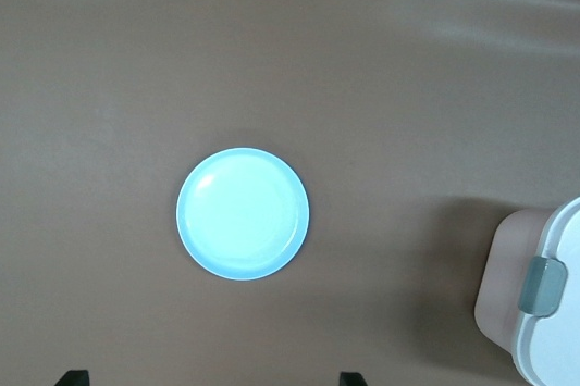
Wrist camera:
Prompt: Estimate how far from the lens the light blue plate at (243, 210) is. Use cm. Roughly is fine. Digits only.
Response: 60

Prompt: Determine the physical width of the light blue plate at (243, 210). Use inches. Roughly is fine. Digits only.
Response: 7

